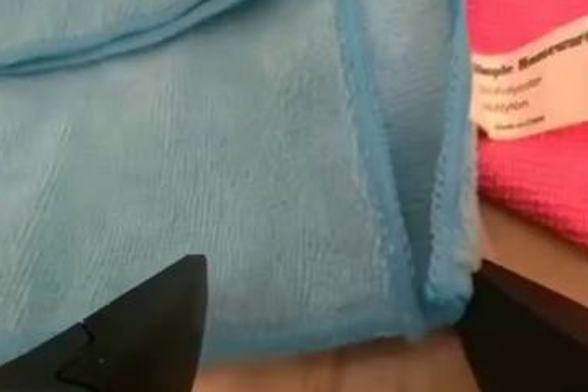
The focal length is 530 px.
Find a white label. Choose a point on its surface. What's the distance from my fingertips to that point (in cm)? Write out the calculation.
Where the fingertips would meet: at (342, 274), depth ≈ 10.9 cm
White label: at (539, 77), depth ≈ 10.9 cm
Forward = object depth − fingertip depth = 10.9 − 10.9 = 0.0 cm
Right of the fingertips ≈ 4.1 cm
Down from the fingertips ≈ -4.0 cm
Total distance = √(forward² + right² + down²) = √(0.0² + 4.1² + (-4.0)²) = 5.7 cm
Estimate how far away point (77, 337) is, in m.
0.069
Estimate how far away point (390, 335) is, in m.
0.108
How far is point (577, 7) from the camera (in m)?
0.115
